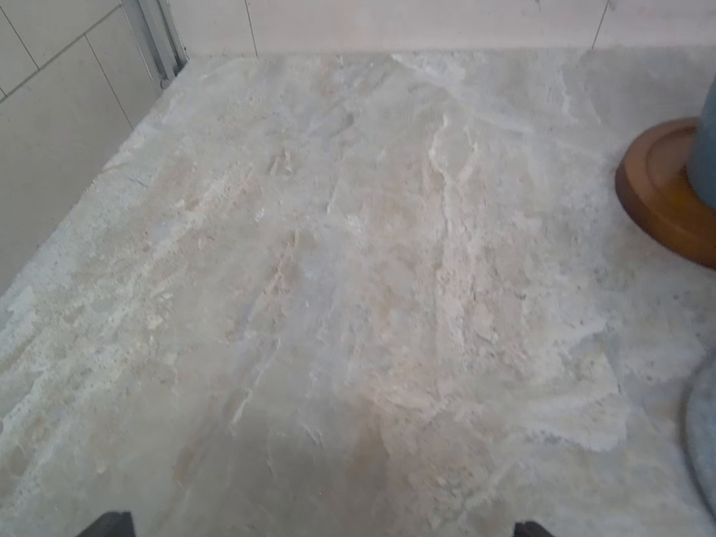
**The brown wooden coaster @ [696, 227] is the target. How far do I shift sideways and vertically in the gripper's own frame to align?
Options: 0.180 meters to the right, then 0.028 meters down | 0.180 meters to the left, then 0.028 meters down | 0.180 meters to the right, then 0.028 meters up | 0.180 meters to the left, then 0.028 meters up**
0.180 meters to the right, then 0.028 meters up

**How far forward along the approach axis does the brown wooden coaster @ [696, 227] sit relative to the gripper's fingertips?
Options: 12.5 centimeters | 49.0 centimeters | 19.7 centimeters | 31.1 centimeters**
12.5 centimeters

